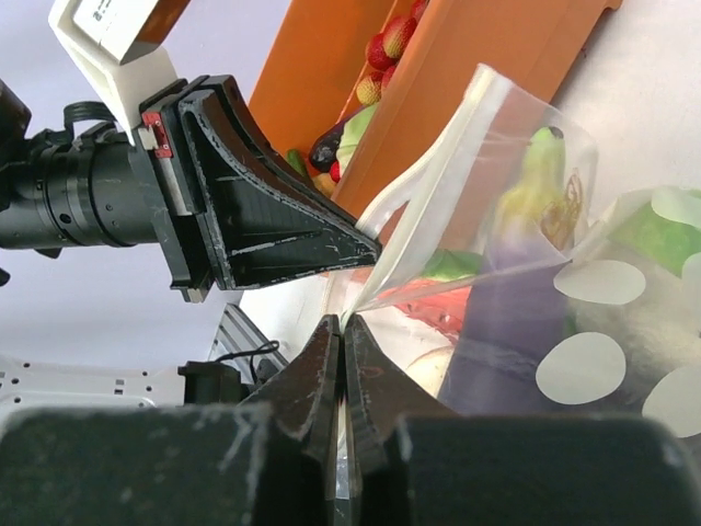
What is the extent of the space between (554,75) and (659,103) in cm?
7.8

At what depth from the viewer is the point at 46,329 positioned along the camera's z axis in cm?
73.6

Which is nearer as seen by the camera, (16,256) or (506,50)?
(506,50)

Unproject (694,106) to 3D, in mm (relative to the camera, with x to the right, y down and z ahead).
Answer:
(225, -102, 310)

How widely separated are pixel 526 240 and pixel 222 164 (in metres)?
0.138

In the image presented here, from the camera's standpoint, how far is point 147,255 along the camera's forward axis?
0.762 meters

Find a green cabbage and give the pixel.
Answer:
(665,237)

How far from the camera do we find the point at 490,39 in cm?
32.0

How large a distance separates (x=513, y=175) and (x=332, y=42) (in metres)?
0.420

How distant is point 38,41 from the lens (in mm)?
635

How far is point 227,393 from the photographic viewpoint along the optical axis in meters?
0.559

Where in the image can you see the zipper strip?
(429, 153)

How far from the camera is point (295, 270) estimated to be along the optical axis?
0.250 metres

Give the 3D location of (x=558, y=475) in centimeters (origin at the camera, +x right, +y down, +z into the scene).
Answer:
(1.3, 1.3, 3.0)

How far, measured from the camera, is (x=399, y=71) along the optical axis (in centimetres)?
29.9

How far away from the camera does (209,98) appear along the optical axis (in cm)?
20.2

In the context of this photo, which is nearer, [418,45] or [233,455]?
[233,455]

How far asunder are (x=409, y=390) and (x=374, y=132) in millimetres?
248
